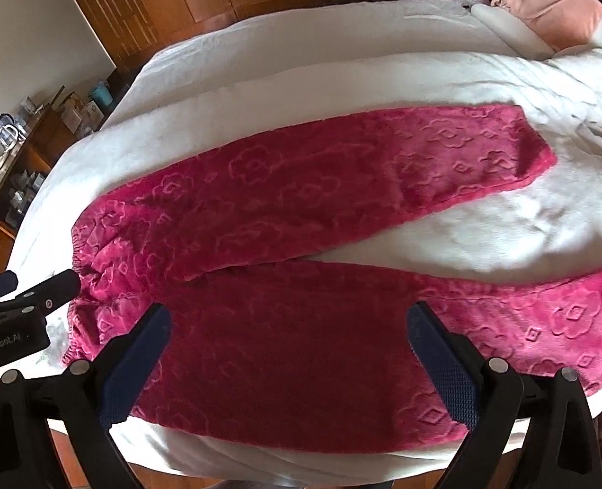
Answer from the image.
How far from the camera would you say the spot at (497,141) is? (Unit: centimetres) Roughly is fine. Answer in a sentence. The estimated depth of the spot at (497,141) from the camera is 38 centimetres.
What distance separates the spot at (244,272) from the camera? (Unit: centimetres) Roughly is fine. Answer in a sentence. The camera is separated from the spot at (244,272) by 38 centimetres.
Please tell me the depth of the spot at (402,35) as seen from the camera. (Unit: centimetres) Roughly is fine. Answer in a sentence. The spot at (402,35) is at a depth of 84 centimetres.
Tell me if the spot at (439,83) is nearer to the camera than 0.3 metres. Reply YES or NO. NO
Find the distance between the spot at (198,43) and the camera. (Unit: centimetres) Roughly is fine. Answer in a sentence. The spot at (198,43) sits 117 centimetres from the camera.
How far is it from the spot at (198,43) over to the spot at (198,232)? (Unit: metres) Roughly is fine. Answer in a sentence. The straight-line distance between the spot at (198,43) and the spot at (198,232) is 1.34 metres.
